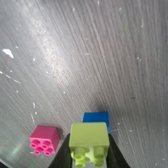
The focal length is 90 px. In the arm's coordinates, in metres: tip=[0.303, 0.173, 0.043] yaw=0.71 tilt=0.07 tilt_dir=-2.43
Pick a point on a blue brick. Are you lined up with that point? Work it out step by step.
Blue brick: at (95, 117)
Going straight down, the gripper lands at: (92, 138)
Gap right in the picture ≈ 0.002 m
Gap up in the picture ≈ 0.002 m
Picture right, in the arm's axes = (cos(yaw), sin(yaw)) = (cos(0.71), sin(0.71)) = (0.758, 0.652)
Picture up, in the arm's axes = (-sin(yaw), cos(yaw)) = (-0.652, 0.758)
Move = gap right · picture right + gap up · picture up = 0.002 · (0.758, 0.652) + 0.002 · (-0.652, 0.758) = (0.000, 0.003) m
Target = tip + move = (0.303, 0.173) + (0.000, 0.003) = (0.303, 0.176) m
Length of the move = √(0.000² + 0.003²) = 0.003 m
Lined up (within 0.02 m)? 0.003 < 0.02, so yes
